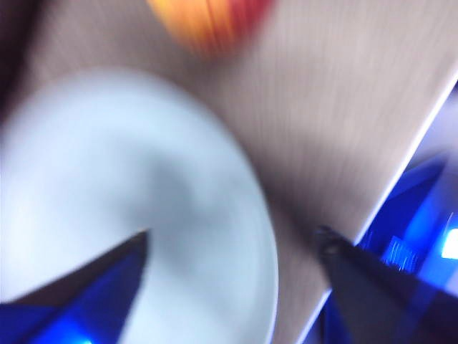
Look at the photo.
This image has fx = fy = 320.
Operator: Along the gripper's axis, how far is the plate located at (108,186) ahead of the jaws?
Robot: 0.078 metres.
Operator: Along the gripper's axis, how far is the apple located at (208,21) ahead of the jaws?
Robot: 0.061 metres.
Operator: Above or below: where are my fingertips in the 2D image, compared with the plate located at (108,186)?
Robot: Below.
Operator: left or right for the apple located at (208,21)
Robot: Left.
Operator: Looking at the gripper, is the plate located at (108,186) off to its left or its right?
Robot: Left.
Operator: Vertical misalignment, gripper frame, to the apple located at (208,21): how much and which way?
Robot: 0.085 metres up.
